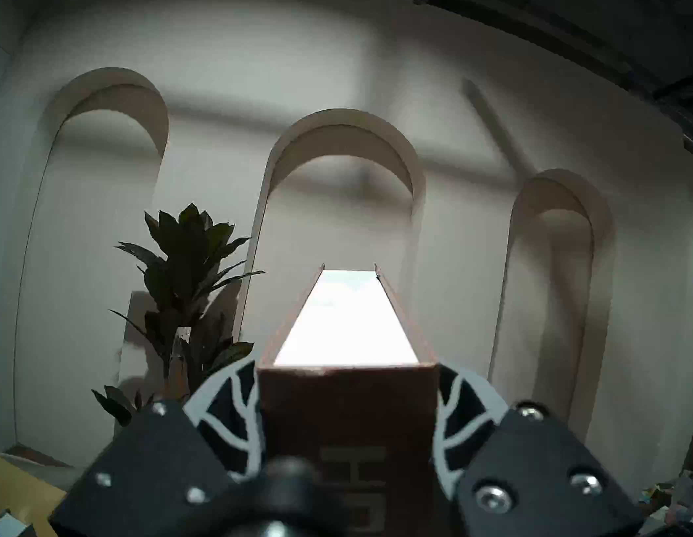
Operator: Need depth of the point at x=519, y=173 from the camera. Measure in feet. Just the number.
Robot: 5
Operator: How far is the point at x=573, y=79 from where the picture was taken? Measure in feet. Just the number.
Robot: 6
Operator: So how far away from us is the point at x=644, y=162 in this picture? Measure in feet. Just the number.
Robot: 6
